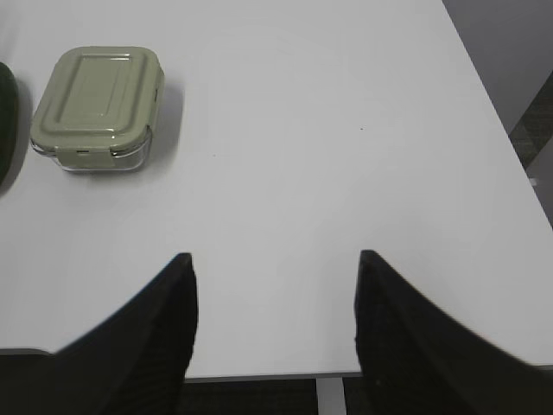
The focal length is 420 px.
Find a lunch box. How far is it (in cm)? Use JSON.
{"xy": [98, 105], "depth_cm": 38.5}
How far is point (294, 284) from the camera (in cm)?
36.2
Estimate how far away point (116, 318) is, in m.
0.08
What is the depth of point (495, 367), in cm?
6.7
